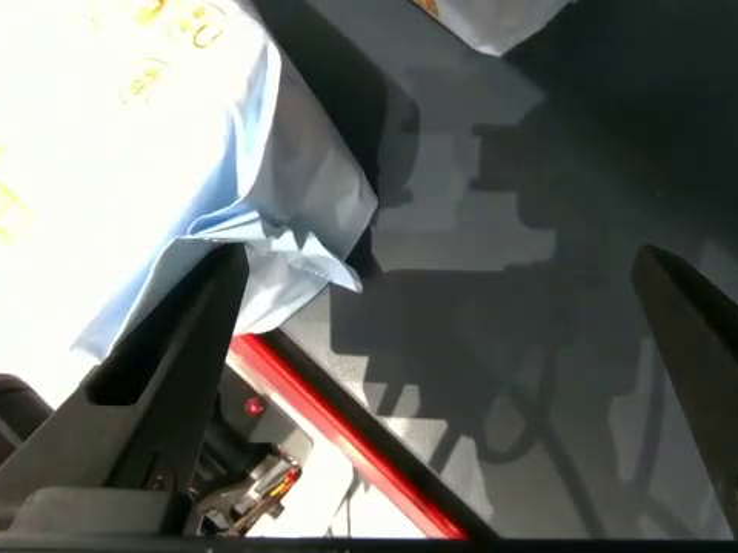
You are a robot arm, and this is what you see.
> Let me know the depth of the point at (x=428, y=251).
roughly 7.7in
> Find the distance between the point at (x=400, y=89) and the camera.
roughly 7.9in
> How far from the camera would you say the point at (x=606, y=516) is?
roughly 7.0in
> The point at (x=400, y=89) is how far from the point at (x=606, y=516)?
roughly 7.0in
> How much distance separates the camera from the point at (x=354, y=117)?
roughly 8.0in
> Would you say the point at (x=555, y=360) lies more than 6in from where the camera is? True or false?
true
